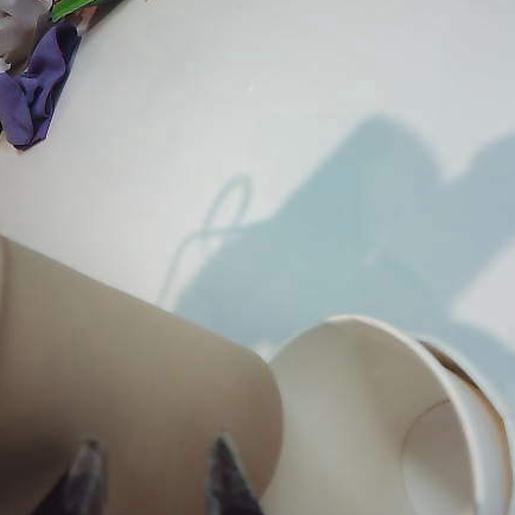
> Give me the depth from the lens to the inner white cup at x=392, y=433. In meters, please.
0.190
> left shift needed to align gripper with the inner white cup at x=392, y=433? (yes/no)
No
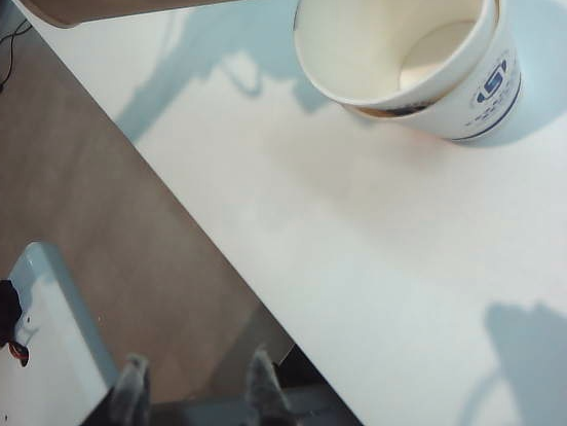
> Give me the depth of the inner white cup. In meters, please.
0.207
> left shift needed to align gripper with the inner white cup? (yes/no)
No
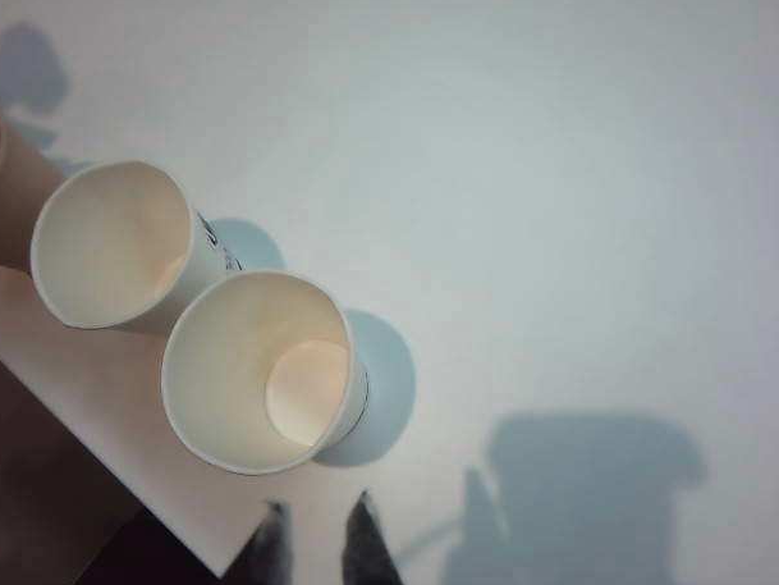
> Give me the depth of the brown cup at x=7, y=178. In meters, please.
0.264
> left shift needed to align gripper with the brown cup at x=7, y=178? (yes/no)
Yes
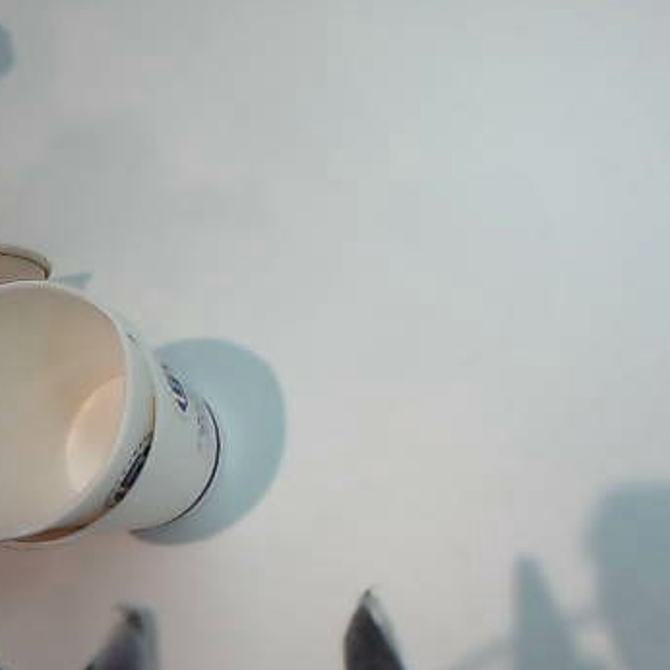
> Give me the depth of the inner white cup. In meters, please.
0.317
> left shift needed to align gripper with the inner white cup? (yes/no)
Yes
